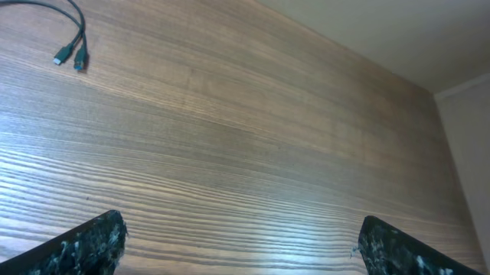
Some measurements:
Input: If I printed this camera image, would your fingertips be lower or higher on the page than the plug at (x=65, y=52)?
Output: The fingertips are lower in the camera image.
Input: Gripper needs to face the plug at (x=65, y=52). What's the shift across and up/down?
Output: Translate 278 millimetres to the left and 25 millimetres up.
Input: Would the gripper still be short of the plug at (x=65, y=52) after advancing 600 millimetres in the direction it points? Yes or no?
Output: No.
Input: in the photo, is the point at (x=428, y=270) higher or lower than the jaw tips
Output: The point at (x=428, y=270) is lower in the photo.
